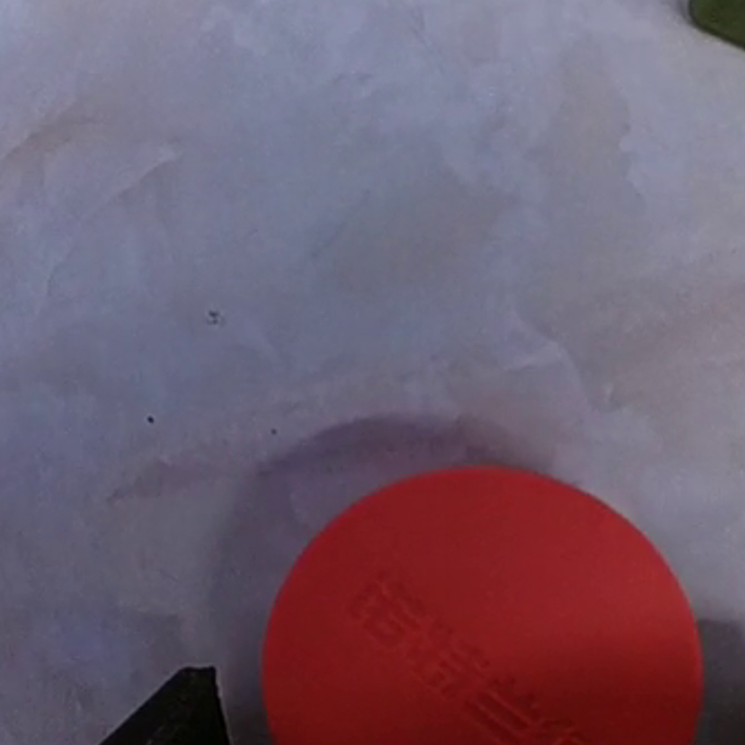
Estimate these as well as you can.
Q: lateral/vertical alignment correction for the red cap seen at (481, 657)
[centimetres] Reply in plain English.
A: You point straight at the red cap seen at (481, 657) after moving 0.1 centimetres to the left and 1.6 centimetres up.
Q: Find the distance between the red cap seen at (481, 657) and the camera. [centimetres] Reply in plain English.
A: In this image, the depth of the red cap seen at (481, 657) is roughly 8.3 centimetres.
